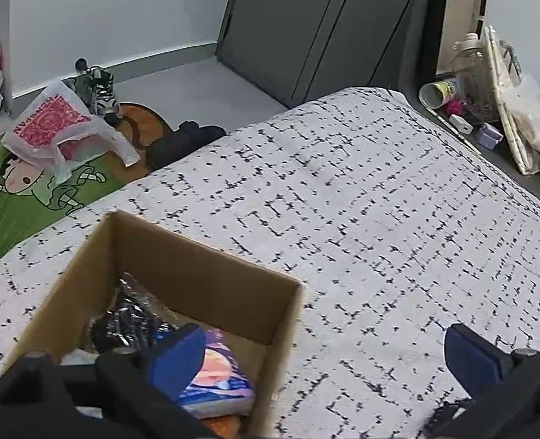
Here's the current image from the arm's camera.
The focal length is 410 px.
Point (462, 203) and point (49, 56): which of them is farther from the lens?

Point (49, 56) sits farther back.

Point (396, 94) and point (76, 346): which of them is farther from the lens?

Point (396, 94) sits farther back.

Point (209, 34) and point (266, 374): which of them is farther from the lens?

Point (209, 34) sits farther back.

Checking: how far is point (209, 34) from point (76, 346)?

roughly 160.4 cm

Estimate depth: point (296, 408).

Roughly 31.6 cm from the viewpoint.

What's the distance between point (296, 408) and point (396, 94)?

It's about 66.9 cm.

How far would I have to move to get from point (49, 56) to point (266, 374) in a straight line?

Just about 128.4 cm.

